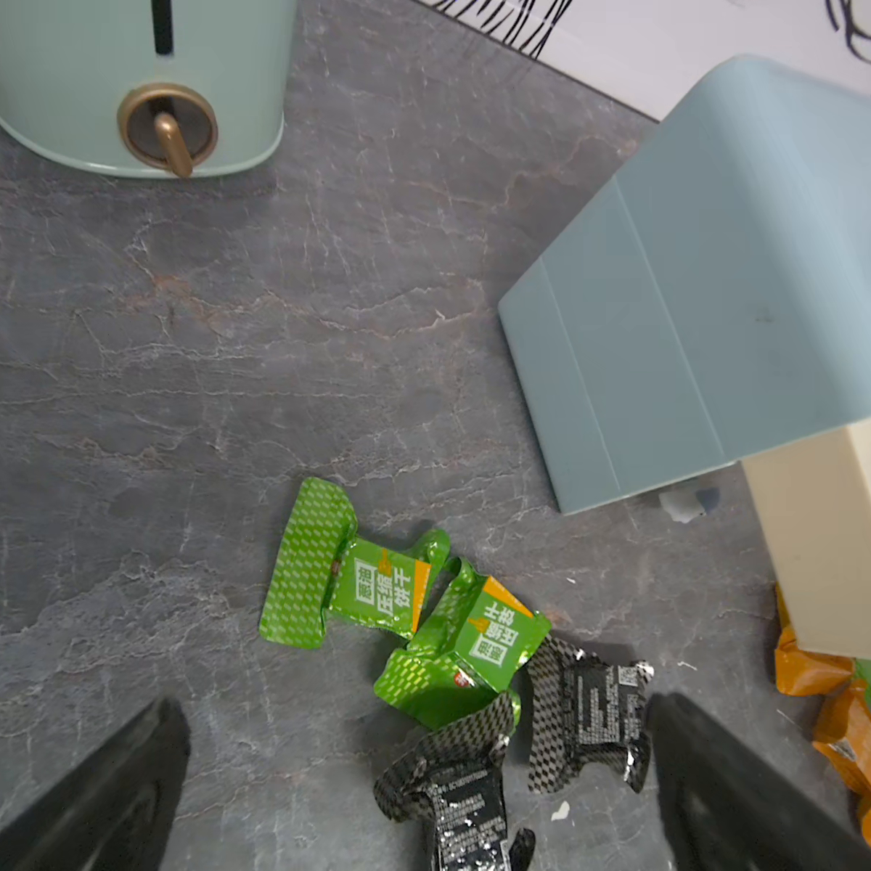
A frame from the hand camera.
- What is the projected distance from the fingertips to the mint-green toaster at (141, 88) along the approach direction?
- About 168mm, forward only.
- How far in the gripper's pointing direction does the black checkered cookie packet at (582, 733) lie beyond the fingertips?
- Around 86mm forward.
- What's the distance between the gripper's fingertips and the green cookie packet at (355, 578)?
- The green cookie packet at (355, 578) is 120mm away.
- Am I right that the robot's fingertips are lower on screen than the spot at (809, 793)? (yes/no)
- No.
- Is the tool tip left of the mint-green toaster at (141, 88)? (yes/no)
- No.
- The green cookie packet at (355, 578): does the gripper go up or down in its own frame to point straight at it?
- Shift down.
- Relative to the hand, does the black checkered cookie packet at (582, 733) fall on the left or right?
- I'm going with right.
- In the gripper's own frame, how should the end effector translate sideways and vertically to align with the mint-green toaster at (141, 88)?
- Shift 108mm left and 117mm up.
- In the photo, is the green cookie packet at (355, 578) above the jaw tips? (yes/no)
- Yes.
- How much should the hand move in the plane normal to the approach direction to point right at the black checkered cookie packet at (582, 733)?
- Shift 80mm right and 135mm down.
